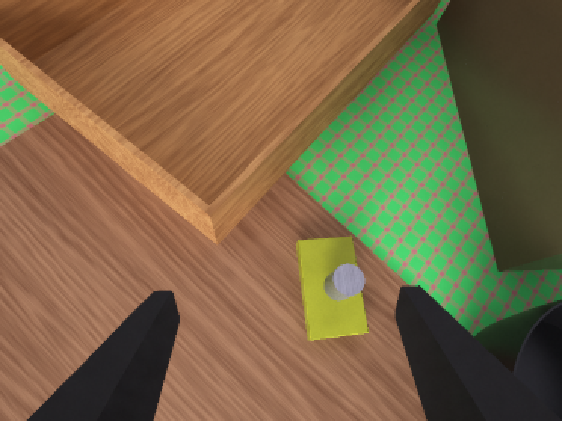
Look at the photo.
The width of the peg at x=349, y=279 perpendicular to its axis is 0.019 meters.
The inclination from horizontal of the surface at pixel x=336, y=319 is 0°.
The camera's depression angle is 67°.
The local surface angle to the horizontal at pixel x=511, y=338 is 84°.
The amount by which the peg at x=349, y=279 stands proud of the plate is 0.024 meters.
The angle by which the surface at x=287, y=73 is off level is 0°.
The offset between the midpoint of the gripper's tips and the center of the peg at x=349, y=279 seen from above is 0.047 meters.
